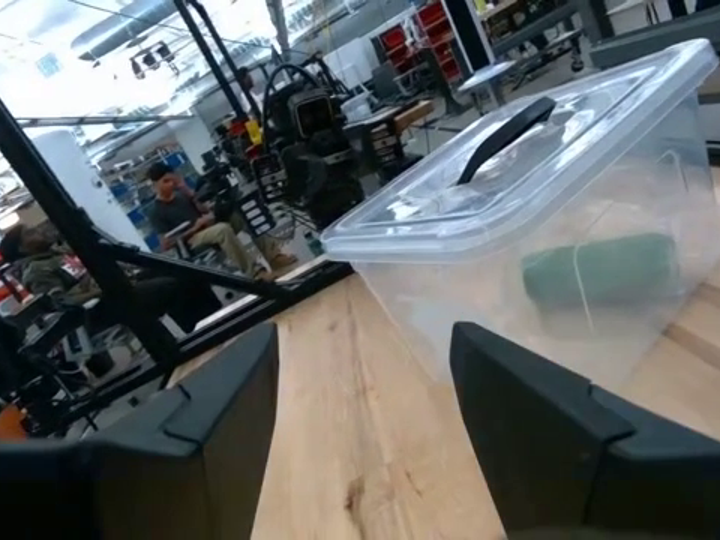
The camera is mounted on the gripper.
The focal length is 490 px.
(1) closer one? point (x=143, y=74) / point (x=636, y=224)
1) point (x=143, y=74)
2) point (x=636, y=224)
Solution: 2
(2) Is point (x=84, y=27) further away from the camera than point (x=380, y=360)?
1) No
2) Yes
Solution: 2
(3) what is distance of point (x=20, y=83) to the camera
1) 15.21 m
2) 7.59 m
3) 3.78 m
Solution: 3
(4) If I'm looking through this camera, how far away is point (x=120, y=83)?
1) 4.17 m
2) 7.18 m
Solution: 1
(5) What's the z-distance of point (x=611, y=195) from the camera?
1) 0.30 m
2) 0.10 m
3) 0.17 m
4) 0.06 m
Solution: 1
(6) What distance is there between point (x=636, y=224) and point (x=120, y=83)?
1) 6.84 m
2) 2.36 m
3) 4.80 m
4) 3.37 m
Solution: 3
